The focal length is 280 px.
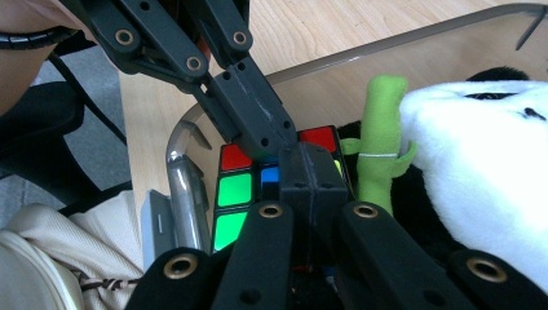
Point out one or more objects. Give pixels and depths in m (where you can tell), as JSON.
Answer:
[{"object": "green plush stalk", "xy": [380, 132], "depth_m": 0.125}, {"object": "cube", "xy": [234, 190]}]

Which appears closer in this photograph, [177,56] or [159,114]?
[177,56]

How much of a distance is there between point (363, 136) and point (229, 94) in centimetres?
6.2

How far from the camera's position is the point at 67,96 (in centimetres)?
35.9

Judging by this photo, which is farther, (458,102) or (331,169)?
(458,102)

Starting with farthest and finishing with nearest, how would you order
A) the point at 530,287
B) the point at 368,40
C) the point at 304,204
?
the point at 368,40, the point at 304,204, the point at 530,287

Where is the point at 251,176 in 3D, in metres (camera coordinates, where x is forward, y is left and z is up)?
(0.099, 0.008, -0.008)

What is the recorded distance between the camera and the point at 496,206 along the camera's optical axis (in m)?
0.12

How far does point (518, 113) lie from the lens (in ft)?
0.44

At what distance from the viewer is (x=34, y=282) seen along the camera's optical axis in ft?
0.80

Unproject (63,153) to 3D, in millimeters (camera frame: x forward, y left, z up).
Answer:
(405, 304, 2)

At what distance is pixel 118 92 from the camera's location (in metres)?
1.14

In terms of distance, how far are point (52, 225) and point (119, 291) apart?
3.76 inches

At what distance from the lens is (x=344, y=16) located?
38.0cm

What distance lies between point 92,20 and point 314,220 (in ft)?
0.34

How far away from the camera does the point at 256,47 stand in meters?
0.37

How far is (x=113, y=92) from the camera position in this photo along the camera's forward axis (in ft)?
3.76
